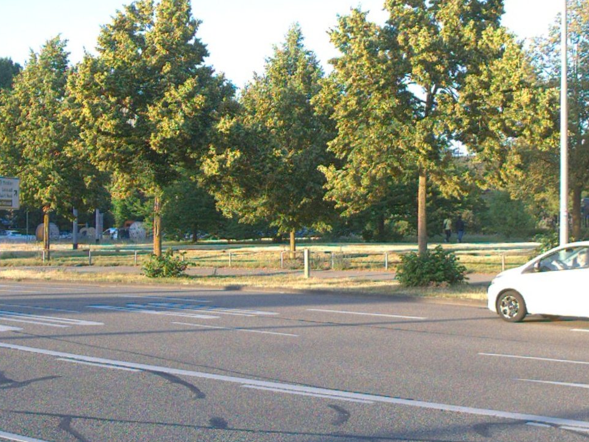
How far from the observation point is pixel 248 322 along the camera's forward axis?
17.4 meters

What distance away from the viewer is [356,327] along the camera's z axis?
54.9 ft

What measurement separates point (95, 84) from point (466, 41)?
466 inches

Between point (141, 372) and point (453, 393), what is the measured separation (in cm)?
339

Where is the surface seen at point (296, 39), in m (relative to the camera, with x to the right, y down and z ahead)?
(0.08, -7.05, 40.34)

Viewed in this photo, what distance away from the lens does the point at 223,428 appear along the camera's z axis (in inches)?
304

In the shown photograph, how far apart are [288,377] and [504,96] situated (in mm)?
15946

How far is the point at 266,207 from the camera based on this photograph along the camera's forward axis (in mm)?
39293

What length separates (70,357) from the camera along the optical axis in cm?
1188

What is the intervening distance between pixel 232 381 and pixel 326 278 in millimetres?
21453

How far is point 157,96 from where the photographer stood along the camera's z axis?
3259 centimetres

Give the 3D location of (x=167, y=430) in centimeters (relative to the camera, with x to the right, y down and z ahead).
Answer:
(-101, 159, 777)

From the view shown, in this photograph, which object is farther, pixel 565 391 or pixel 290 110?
pixel 290 110

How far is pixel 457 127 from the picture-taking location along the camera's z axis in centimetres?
2575

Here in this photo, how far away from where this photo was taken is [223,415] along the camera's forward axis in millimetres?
8314

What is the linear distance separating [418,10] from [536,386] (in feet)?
64.2

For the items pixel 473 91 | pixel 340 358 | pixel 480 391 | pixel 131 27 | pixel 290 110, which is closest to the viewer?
pixel 480 391

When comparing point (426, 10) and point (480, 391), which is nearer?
point (480, 391)

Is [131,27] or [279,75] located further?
[279,75]

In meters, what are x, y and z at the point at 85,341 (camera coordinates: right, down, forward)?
(-2.99, 1.64, 13.92)

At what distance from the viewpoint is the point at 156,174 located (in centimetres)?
3309

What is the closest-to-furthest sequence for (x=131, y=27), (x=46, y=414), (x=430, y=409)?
(x=46, y=414) < (x=430, y=409) < (x=131, y=27)

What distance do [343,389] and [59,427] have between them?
3.30 meters
